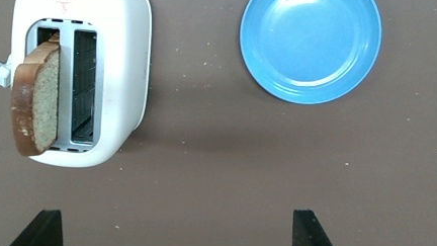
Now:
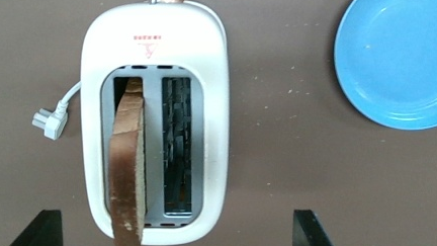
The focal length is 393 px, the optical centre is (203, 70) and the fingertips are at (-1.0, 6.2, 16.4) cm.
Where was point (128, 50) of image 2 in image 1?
[49, 6]
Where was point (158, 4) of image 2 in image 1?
out of view
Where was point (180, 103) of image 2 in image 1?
[91, 54]
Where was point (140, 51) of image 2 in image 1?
[57, 7]
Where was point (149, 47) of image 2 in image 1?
[64, 5]
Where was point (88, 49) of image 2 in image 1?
[19, 3]
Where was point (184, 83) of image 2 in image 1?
[92, 37]
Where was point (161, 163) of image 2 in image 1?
[70, 99]
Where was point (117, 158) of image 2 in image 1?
[19, 79]
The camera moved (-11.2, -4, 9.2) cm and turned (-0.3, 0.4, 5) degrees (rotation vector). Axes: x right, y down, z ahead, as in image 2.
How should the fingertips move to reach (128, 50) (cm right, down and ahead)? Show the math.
In image 1: (49, 6)
Lens distortion: small
With the camera's turn undone = (49, 6) rotated by (0.3, -0.4, -5) degrees = (41, 18)
Parallax in x = 41 − 128 = -87 px
Pixels from centre = 41 − 203 = -162 px
Depth = (focal length × move right − pixels from centre × move ahead) / parallax = (393 × (-11.2) − (-162) × 9.2) / (-87) = (-4401.6 − (-1490.4)) / (-87) = -2911.2 / (-87) = 33.5 cm
Right of the camera = (x − centre x) × depth / focal length = (128 − 203) × 33.5 / 393 = -6.4 cm
Down from the camera = (y − centre y) × depth / focal length = (50 − 70) × 33.5 / 393 = -1.7 cm
From the fingertips = (right, down, depth) − fingertips = (-6.4, -1.7, 33.5) − (-1.0, 6.2, 16.4) = (-5.4, -7.9, 17.1) cm
Would closing now pinch that exact spot? no
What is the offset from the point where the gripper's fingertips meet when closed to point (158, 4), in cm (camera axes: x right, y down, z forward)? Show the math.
In image 1: out of view, so can't triangulate
Depth by eye ≈ 33.4 cm
Right of the camera = (x − centre x) × depth / focal length = (158 − 203) × 33.4 / 393 = -3.8 cm
Down from the camera = (y − centre y) × depth / focal length = (4 − 70) × 33.4 / 393 = -5.6 cm
From the fingertips = (right, down, depth) − fingertips = (-3.8, -5.6, 33.4) − (-1.0, 6.2, 16.4) = (-2.8, -11.8, 17.0) cm
Would closing now pinch that exact spot? no
